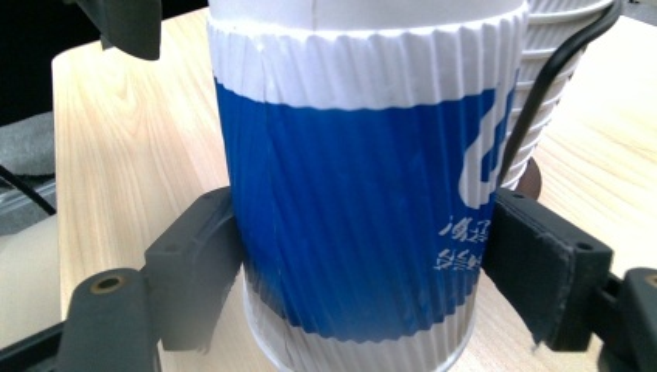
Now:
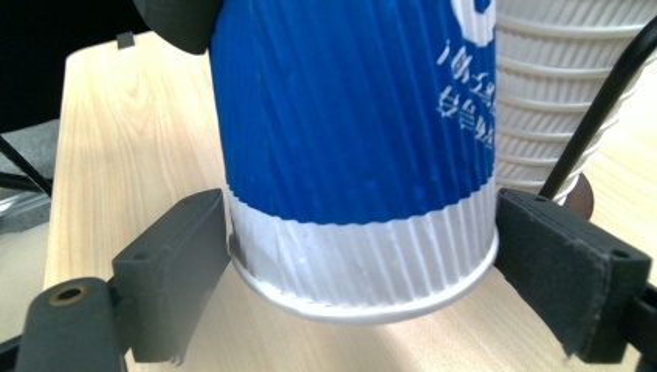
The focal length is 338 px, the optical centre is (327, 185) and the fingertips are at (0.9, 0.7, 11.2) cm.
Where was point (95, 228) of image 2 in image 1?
[101, 228]
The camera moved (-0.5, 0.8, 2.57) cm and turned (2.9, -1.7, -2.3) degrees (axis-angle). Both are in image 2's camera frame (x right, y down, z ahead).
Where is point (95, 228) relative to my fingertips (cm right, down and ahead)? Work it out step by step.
Match in image 1: (101, 228)
Lens distortion: small
Without the rotation = (101, 228) rotated by (-2.9, 1.7, 2.3) degrees = (112, 236)
Shift in x = 112 - 95 = 17 px
Pixels from centre = 112 - 327 = -215 px
Depth = (focal length * move right - pixels from centre * move ahead) / shift = (338 * (-0.5) - (-215) * 2.57) / 17 = (-169 - (-552.55)) / 17 = 383.55 / 17 = 22.6 cm
Right of the camera ≈ -15.7 cm
Down from the camera ≈ 2.9 cm
From the fingertips = (right, down, depth) - fingertips = (-15.7, 2.9, 22.6) - (0.9, 0.7, 11.2) = (-16.6, 2.2, 11.4) cm
Would closing now pinch that exact spot? no
